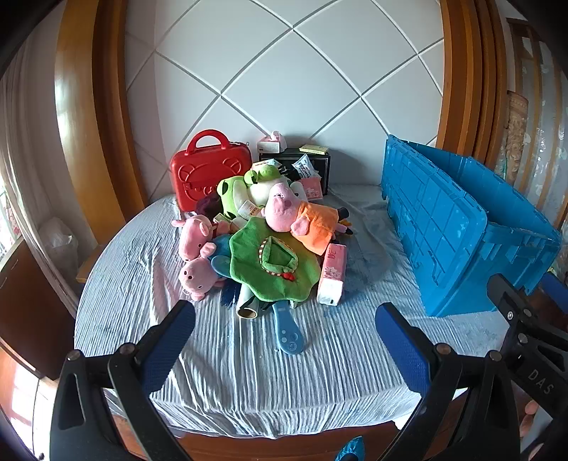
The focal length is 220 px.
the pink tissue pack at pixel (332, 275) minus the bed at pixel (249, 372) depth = 9.4 cm
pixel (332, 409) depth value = 30.8 cm
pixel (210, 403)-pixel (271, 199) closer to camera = Pixel (210, 403)
